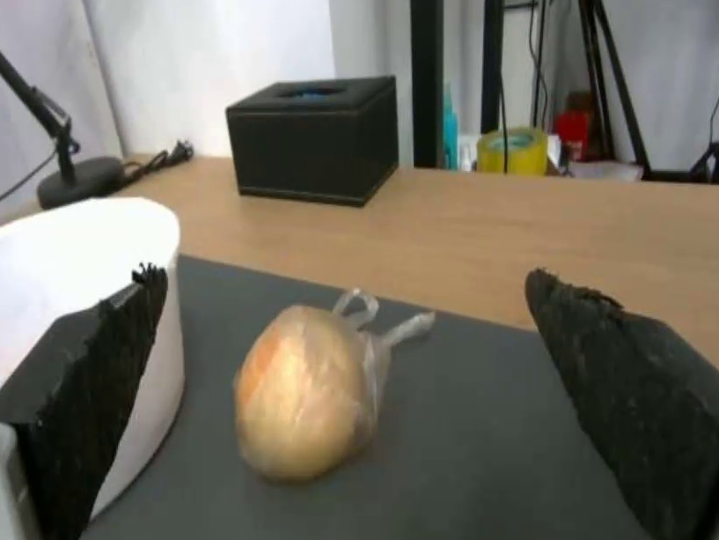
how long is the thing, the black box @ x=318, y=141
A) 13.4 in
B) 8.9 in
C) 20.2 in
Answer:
B)
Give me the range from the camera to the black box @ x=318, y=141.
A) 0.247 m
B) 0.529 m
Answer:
B)
